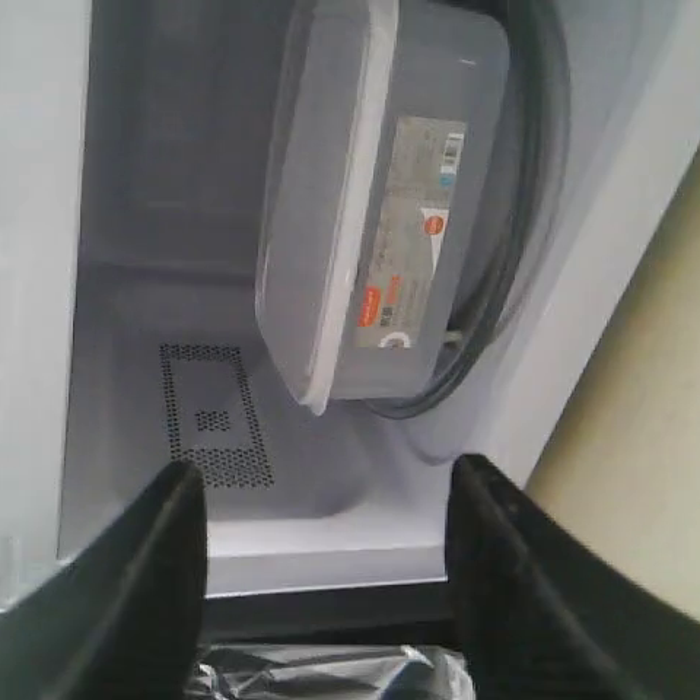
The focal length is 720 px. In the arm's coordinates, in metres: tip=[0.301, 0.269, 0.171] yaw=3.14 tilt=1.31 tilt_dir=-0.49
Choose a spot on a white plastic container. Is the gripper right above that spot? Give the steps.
White plastic container: at (366, 191)
Where the gripper would land: right of the image
Error right in the image ≈ -0.143 m
Error up in the image ≈ 0.103 m
Image right, in the arm's axes = (cos(yaw), sin(yaw)) = (cos(3.14), sin(3.14)) = (-1.000, 0.002)
Image up, in the arm's axes = (-sin(yaw), cos(yaw)) = (-0.002, -1.000)
Move = error right × image right + error up × image up = -0.143 × (-1.000, 0.002) + 0.103 × (-0.002, -1.000) = (0.143, -0.103) m
Goal = tip + move = (0.301, 0.269) + (0.143, -0.103) = (0.444, 0.166) m
Length of the move = √(0.143² + (-0.103)²) = 0.176 m
Lined up (within 0.02 m)? 0.176 ≥ 0.02, so no
